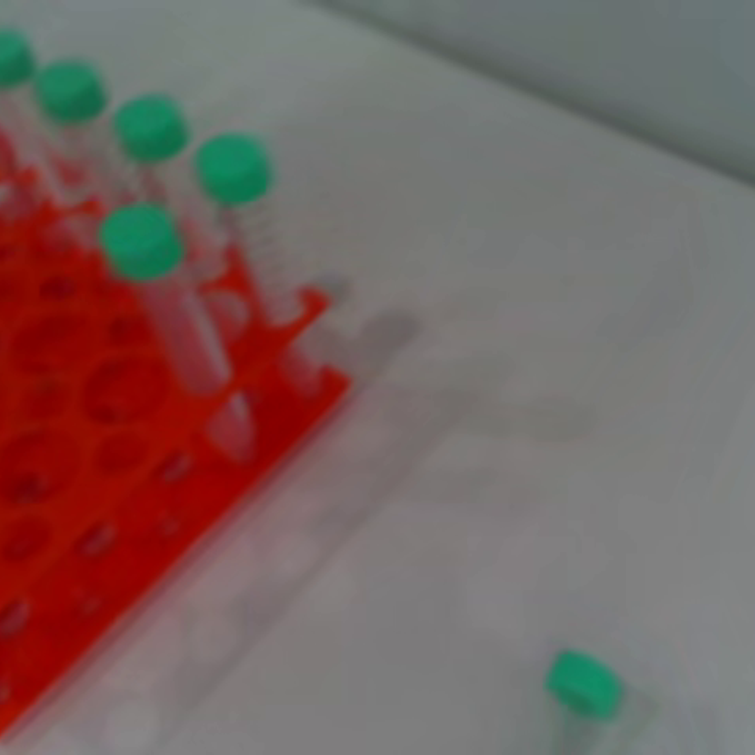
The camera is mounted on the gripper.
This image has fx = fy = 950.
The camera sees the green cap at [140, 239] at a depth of 0.259 m.
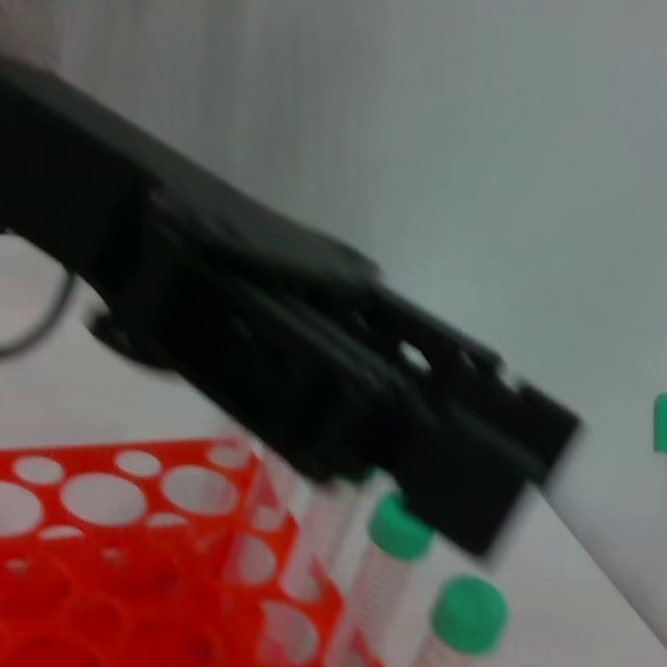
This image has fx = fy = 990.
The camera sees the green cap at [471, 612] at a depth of 0.272 m.
